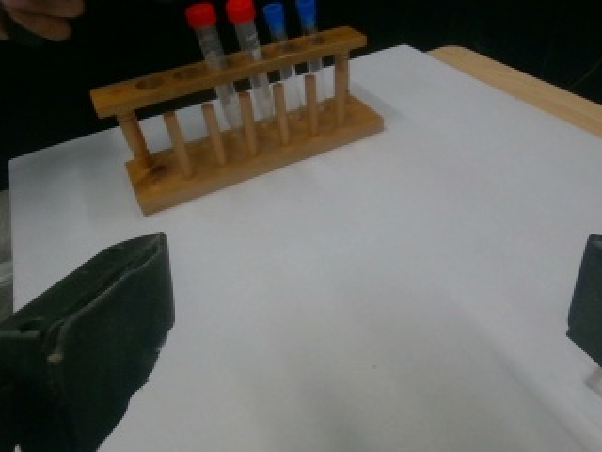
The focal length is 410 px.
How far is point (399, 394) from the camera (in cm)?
22.1
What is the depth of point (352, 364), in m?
0.235
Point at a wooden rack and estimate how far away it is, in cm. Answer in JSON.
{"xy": [189, 170], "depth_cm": 34.6}
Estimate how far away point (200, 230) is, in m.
0.323
